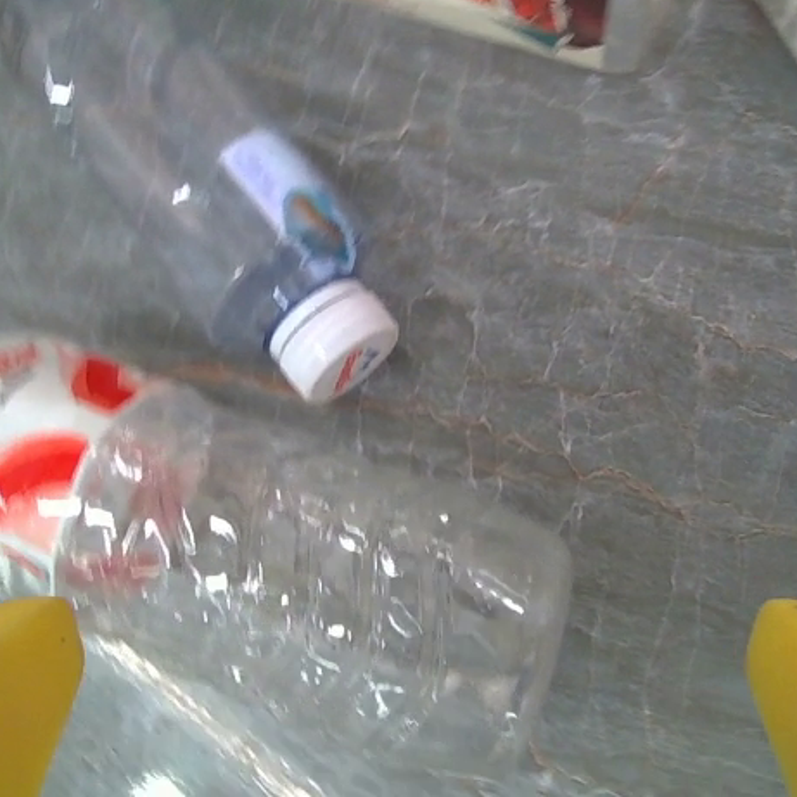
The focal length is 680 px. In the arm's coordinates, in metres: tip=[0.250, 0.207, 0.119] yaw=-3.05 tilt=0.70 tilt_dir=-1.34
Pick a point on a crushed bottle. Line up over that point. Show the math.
Crushed bottle: pixel (284, 571)
Spot straight below the gripper: (440, 601)
Offset right in the image ≈ -0.033 m
Offset up in the image ≈ 0.006 m
Image right, in the arm's axes = (cos(yaw), sin(yaw)) = (cos(-3.05), sin(-3.05)) = (-0.996, -0.091)
Image up, in the arm's axes = (-sin(yaw), cos(yaw)) = (0.091, -0.996)
Move = offset right * image right + offset up * image up = -0.033 * (-0.996, -0.091) + 0.006 * (0.091, -0.996) = (0.033, -0.003) m
Target = tip + move = (0.250, 0.207) + (0.033, -0.003) = (0.283, 0.204) m
Length of the move = sqrt(0.033^2 + (-0.003)^2) = 0.033 m
Already lined up (within 0.02 m)? 0.033 >= 0.02, so no
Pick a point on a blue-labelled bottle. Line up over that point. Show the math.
Blue-labelled bottle: pixel (223, 227)
Spot straight below the gripper: (440, 601)
Offset right in the image ≈ -0.054 m
Offset up in the image ≈ 0.089 m
Image right, in the arm's axes = (cos(yaw), sin(yaw)) = (cos(-3.05), sin(-3.05)) = (-0.996, -0.091)
Image up, in the arm's axes = (-sin(yaw), cos(yaw)) = (0.091, -0.996)
Move = offset right * image right + offset up * image up = -0.054 * (-0.996, -0.091) + 0.089 * (0.091, -0.996) = (0.062, -0.084) m
Target = tip + move = (0.250, 0.207) + (0.062, -0.084) = (0.312, 0.123) m
Length of the move = sqrt(0.062^2 + (-0.084)^2) = 0.104 m
Already lined up (within 0.02 m)? 0.104 >= 0.02, so no
